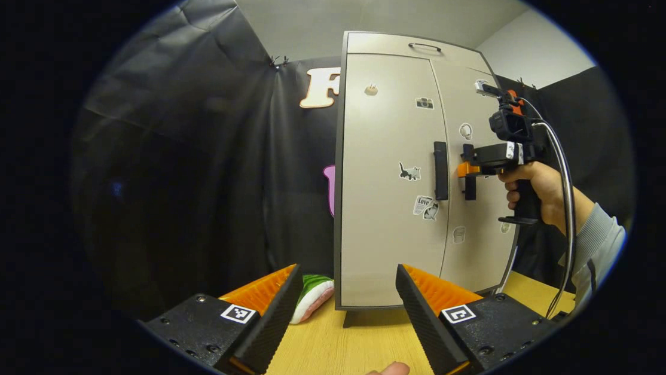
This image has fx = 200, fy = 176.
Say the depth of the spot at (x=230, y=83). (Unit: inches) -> 19.8 in
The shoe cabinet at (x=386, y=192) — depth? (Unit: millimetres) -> 392 mm
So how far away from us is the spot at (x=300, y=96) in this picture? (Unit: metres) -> 0.856 m
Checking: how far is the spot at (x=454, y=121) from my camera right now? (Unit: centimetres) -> 37.5 cm
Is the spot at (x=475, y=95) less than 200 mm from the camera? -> No
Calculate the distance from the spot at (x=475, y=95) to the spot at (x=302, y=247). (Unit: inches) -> 38.1 in
